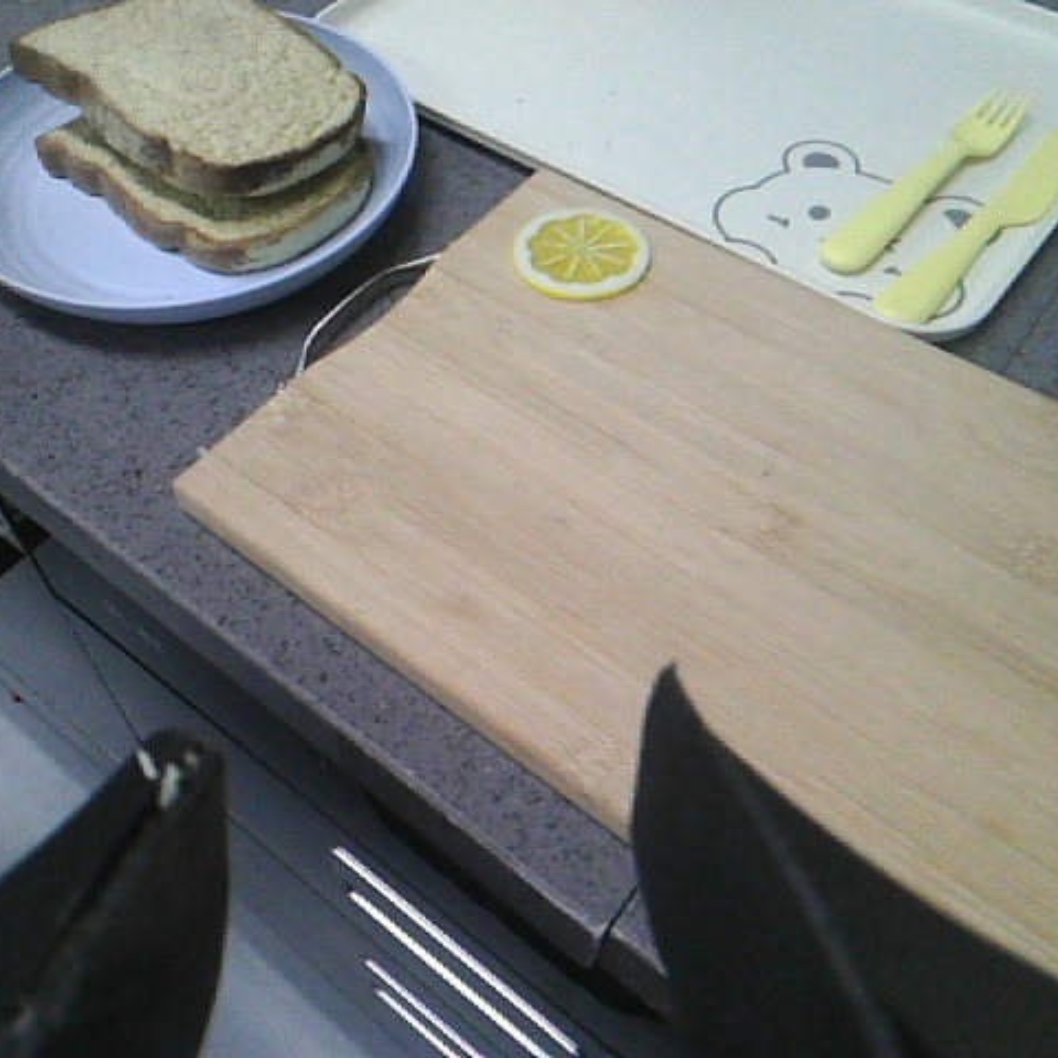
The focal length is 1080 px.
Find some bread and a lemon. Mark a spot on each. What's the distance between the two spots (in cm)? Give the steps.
Bread: at (214, 93), depth ≈ 47.9 cm
Lemon: at (580, 254), depth ≈ 46.7 cm
Difference across the image ≈ 17.5 cm
Depth difference = 47.9 - 46.7 = 1.2 cm
Total distance = √(difference across the image² + depth difference²) = √(17.5² + 1.2²) = 17.5 cm
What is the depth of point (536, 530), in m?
0.388
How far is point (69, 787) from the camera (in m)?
1.201
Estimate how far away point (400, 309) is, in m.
0.455
